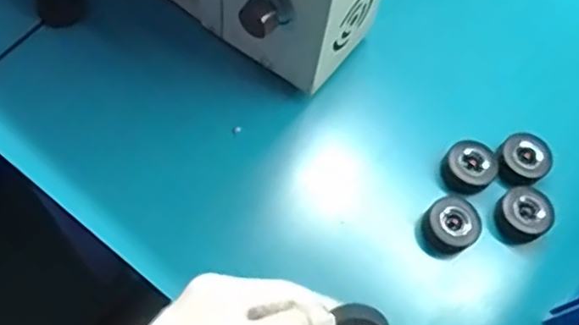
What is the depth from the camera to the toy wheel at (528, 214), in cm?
44.0
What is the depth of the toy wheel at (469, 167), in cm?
44.7
